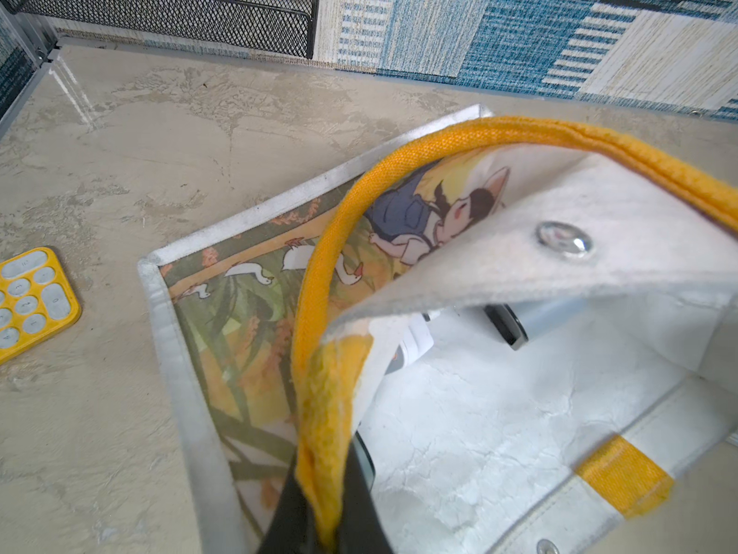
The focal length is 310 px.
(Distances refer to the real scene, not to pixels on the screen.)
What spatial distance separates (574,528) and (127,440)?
342 millimetres

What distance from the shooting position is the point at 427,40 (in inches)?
18.30

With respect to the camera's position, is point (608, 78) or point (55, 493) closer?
point (55, 493)

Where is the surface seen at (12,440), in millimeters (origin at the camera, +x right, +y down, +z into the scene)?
(-272, 117, 206)

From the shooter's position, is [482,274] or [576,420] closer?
[482,274]

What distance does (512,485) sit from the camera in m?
0.25

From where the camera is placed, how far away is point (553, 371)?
0.889ft

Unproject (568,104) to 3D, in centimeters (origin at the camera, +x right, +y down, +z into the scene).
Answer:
(32.1, -26.6, 54.6)

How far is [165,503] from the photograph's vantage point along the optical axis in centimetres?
21.5

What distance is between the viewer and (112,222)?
29.1cm

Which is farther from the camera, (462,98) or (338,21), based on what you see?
(462,98)

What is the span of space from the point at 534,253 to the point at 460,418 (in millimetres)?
219

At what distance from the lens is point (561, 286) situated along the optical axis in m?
0.07

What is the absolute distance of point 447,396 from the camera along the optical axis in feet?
0.86

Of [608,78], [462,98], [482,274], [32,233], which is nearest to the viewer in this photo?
[482,274]

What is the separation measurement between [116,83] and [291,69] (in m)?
0.24

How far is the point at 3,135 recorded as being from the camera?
0.997 ft

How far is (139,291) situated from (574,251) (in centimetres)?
32.8

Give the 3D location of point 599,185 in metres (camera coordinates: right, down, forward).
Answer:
(0.059, -0.023, 0.089)

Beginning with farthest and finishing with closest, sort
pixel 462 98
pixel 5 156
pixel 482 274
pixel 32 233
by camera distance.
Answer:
pixel 462 98 → pixel 5 156 → pixel 32 233 → pixel 482 274

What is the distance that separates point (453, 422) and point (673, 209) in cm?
21.6

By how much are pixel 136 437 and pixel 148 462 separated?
21 mm

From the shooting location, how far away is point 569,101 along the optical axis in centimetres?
55.3
